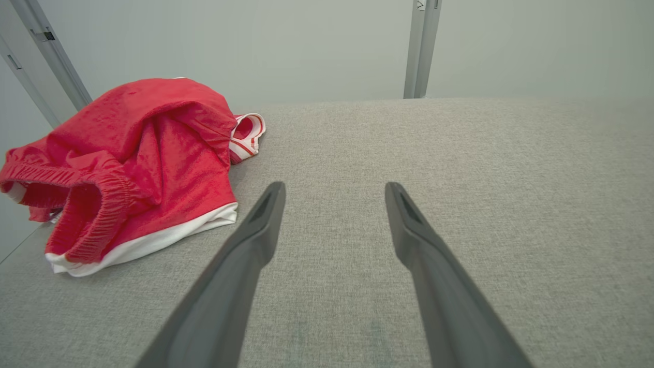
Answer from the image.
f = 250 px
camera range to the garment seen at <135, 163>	21.6 cm
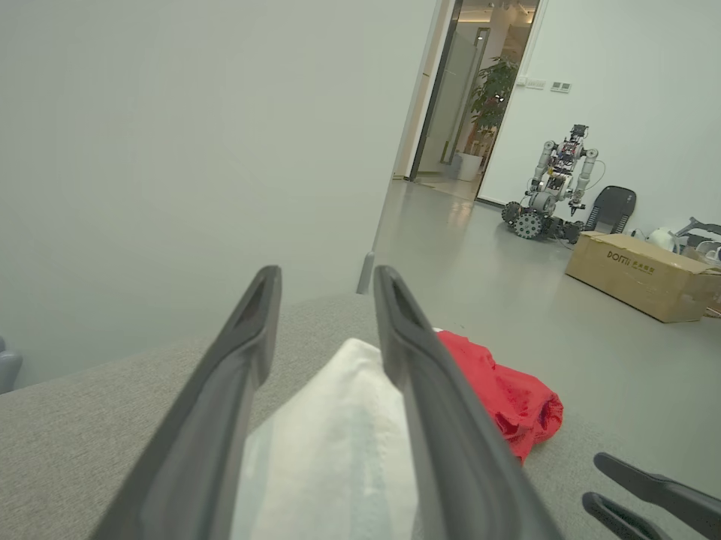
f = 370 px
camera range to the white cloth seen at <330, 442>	30.5 cm
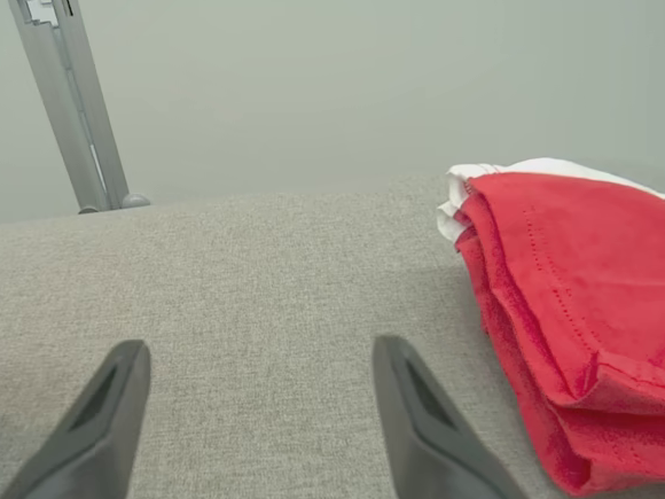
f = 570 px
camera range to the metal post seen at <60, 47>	66.4 cm
